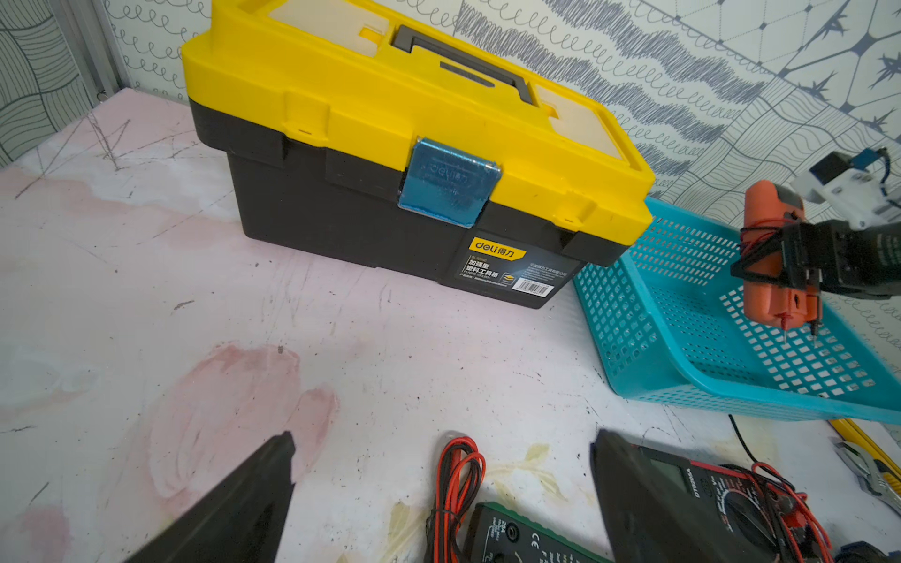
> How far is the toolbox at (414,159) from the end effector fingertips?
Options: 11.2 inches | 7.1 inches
7.1 inches
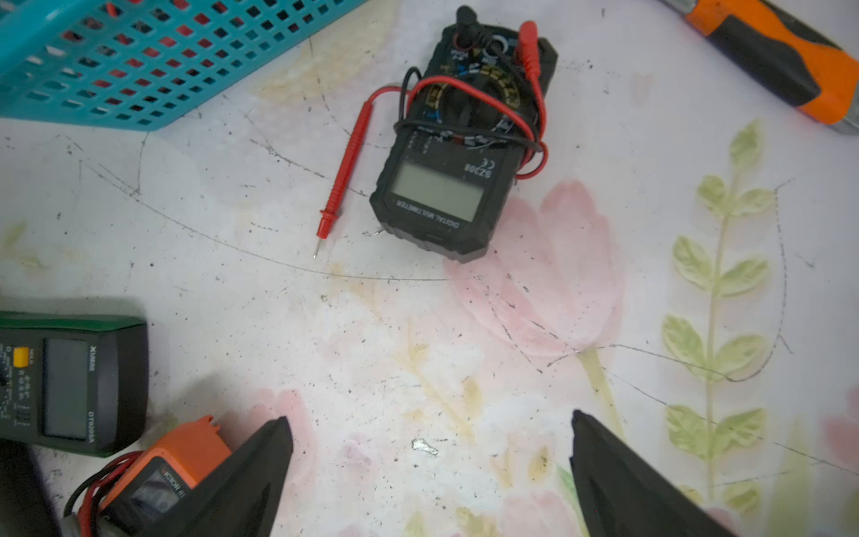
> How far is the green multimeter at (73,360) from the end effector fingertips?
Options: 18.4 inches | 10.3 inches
10.3 inches
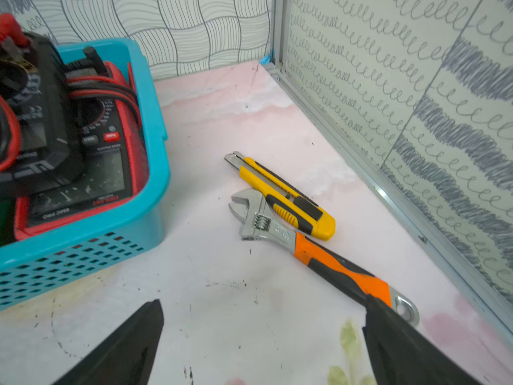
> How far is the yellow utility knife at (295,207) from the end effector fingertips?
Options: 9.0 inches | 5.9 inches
5.9 inches
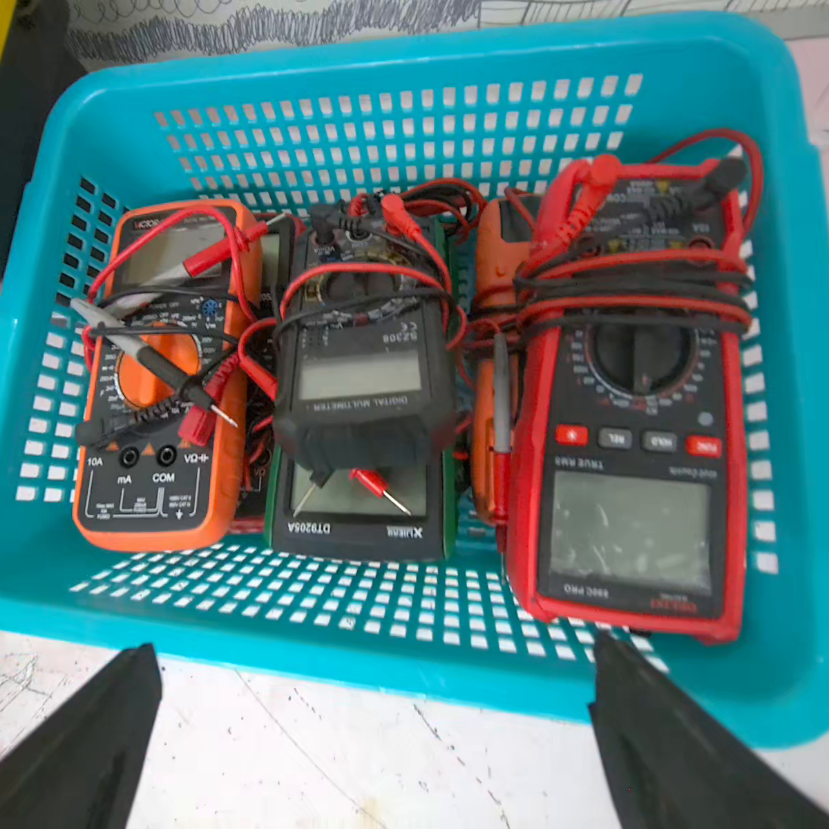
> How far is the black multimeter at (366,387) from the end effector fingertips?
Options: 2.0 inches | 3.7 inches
3.7 inches
